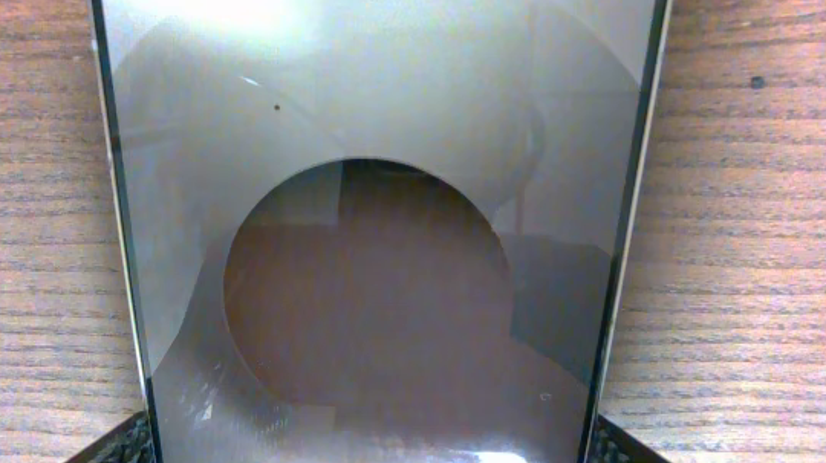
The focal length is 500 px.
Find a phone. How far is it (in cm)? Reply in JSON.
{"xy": [380, 141], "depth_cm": 7.8}
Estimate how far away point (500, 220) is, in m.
0.082
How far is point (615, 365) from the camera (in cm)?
9.2
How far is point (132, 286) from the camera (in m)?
0.086
